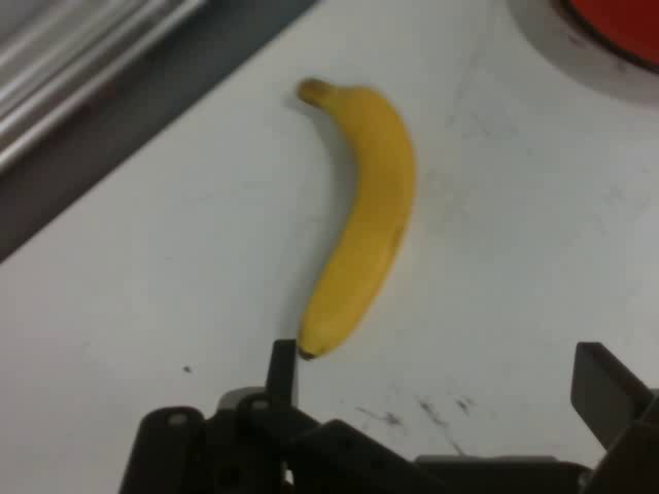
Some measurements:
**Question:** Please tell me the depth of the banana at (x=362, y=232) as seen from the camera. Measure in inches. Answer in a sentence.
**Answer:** The depth of the banana at (x=362, y=232) is 15 inches.

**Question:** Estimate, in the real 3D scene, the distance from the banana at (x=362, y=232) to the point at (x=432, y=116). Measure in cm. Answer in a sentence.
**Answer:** Measured point to point, the banana at (x=362, y=232) and the point at (x=432, y=116) are 10 centimetres apart.

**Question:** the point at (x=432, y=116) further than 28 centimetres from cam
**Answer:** yep

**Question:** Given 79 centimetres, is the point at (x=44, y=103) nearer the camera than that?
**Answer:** yep

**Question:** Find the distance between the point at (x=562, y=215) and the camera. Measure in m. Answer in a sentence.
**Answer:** The range from the camera to the point at (x=562, y=215) is 0.40 metres.

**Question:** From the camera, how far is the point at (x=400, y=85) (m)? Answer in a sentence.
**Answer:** The distance between the lens and the point at (x=400, y=85) is 0.43 metres.

